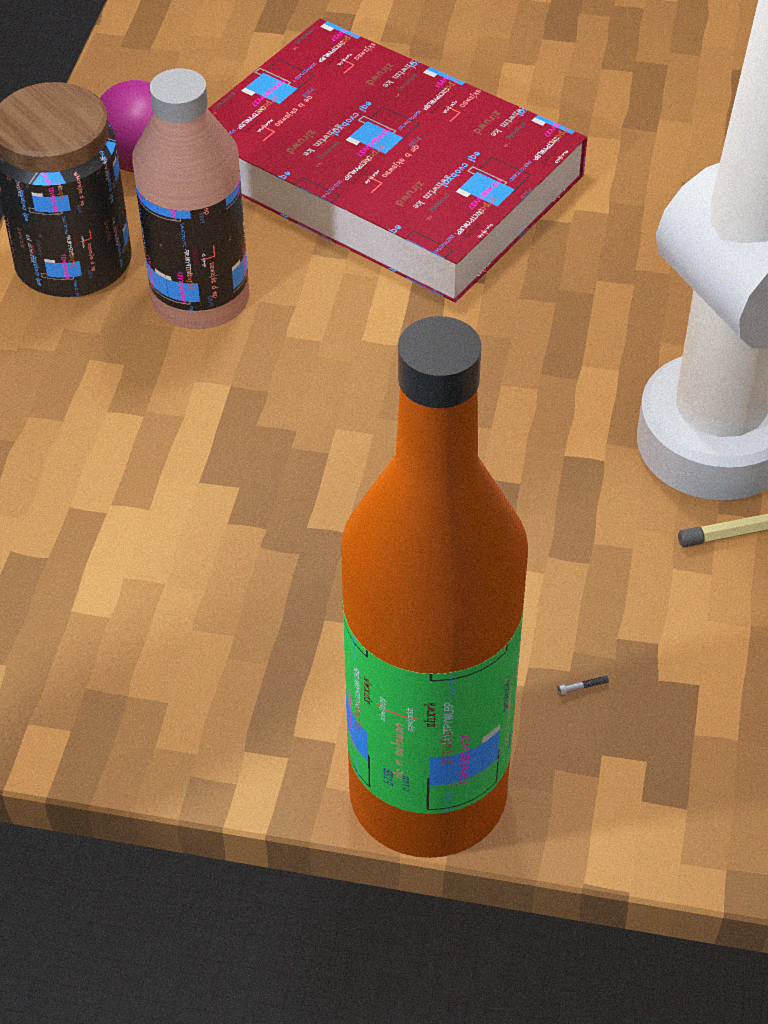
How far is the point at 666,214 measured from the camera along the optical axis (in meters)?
0.943

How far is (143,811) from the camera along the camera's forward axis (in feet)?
2.975

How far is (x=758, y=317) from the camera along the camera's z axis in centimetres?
92.1

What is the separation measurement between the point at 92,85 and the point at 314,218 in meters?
0.209

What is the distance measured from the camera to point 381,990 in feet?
5.402

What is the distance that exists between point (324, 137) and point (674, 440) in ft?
1.046

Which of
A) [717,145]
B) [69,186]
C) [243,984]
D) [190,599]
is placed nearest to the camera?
[190,599]

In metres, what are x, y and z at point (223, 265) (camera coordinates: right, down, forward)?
(-0.091, -0.140, 1.084)

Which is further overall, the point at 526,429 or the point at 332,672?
the point at 526,429

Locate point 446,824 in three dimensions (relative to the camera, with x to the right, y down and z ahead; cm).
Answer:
(2.9, 14.3, 86.8)

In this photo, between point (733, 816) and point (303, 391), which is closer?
point (733, 816)

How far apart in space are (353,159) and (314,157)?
0.94 inches

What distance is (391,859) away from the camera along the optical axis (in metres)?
0.891

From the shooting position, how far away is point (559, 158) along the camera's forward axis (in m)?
1.163

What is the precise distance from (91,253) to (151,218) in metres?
0.062

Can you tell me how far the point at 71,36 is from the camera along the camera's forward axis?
2.516m

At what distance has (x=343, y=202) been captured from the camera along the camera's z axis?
1.138 meters
